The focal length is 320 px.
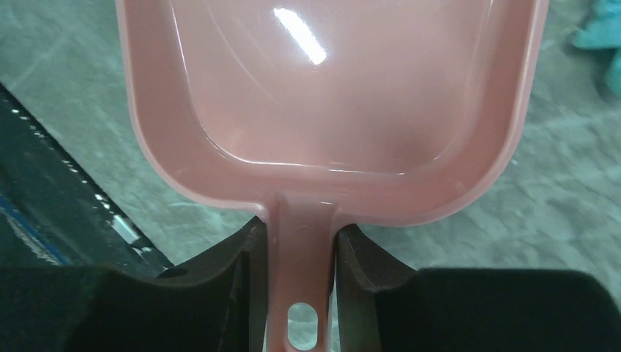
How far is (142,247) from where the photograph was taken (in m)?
0.205

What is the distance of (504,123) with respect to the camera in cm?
13.1

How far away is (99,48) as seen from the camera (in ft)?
0.537

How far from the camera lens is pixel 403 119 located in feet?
0.470

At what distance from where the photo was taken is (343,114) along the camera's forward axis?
0.147 metres

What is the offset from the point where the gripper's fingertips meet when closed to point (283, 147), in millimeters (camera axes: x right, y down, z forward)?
(-10, -32, 6)

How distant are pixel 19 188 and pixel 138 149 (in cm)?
9.3

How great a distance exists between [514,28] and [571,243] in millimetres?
120

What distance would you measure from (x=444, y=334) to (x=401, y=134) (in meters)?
0.123

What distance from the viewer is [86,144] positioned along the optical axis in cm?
18.5

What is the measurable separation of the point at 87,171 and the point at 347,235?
0.174 meters

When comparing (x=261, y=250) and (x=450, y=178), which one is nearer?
(x=261, y=250)

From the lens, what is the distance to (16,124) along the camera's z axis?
0.607 feet

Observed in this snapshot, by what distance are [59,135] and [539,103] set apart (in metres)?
0.258

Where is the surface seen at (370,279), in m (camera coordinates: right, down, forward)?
(0.012, 0.023, 0.069)

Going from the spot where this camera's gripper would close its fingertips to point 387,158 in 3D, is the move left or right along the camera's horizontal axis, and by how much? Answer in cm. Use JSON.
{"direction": "right", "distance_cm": 3.9}

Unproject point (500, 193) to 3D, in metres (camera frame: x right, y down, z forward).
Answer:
(0.096, 0.010, 0.164)

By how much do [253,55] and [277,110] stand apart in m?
0.027

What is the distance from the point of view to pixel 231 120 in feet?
0.510

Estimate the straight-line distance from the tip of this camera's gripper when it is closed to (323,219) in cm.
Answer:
2.9

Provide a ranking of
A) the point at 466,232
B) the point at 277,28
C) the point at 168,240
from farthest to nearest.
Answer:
the point at 168,240
the point at 466,232
the point at 277,28

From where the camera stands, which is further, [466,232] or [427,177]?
[466,232]

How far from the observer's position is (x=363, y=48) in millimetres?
137

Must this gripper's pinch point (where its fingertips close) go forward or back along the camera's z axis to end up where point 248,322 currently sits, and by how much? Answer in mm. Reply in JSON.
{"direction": "back", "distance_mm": 62}

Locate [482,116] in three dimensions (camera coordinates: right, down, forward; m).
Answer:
(0.071, -0.025, 0.135)

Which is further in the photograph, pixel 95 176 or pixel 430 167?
pixel 95 176

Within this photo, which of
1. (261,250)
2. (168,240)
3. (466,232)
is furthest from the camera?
(168,240)
